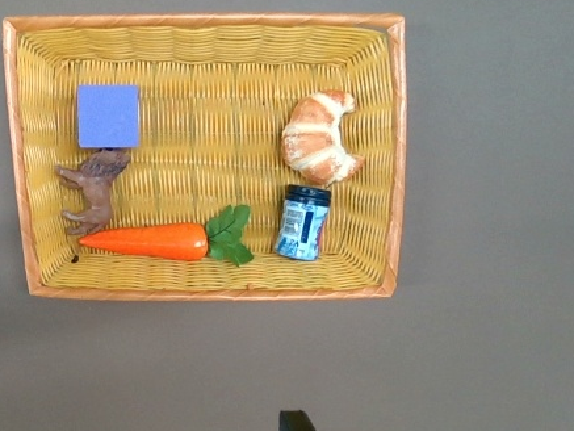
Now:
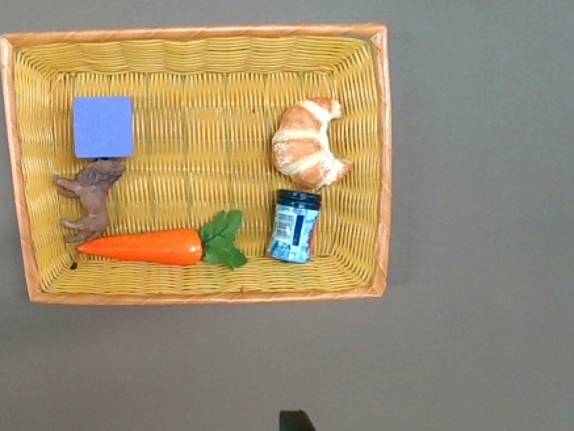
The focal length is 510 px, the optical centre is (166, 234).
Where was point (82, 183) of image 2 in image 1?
[85, 174]
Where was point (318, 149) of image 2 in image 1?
[329, 143]
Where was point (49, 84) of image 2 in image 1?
[53, 71]
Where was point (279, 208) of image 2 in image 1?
[287, 204]
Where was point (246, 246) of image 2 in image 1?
[252, 242]
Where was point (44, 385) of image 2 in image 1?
[42, 380]
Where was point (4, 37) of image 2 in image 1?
[7, 20]
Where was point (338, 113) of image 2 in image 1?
[350, 107]
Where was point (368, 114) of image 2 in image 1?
[382, 109]
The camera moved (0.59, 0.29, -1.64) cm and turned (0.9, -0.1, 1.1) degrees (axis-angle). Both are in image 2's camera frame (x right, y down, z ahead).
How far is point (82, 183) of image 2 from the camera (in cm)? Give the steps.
Match in image 1: (85, 174)
Lens distortion: small
With the camera's turn undone = (85, 174) rotated by (-0.9, 0.1, -1.1) degrees = (85, 184)
Shift in x = 85 − 82 = 3 px, too small to triangulate
Depth by eye ≈ 57.2 cm
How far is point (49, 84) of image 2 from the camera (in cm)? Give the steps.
Match in image 1: (53, 71)
Lens distortion: small
With the camera's turn undone = (53, 71) rotated by (-0.9, 0.1, -1.1) degrees = (51, 82)
Shift in x = 51 − 49 = 2 px, too small to triangulate
Depth by eye ≈ 57.4 cm
